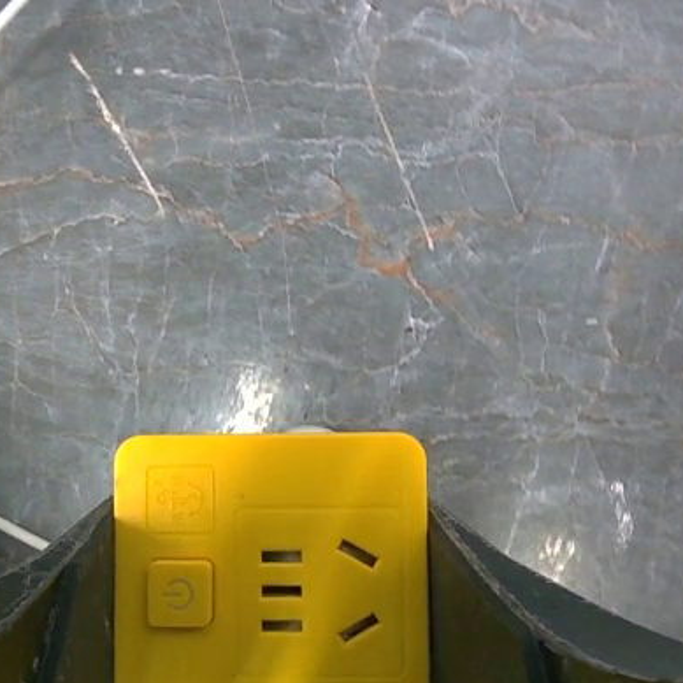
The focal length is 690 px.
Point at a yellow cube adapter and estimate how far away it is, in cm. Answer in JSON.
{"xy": [273, 548], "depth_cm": 12.5}
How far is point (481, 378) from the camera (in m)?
0.208
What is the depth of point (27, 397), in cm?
24.0
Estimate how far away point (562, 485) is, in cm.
20.3
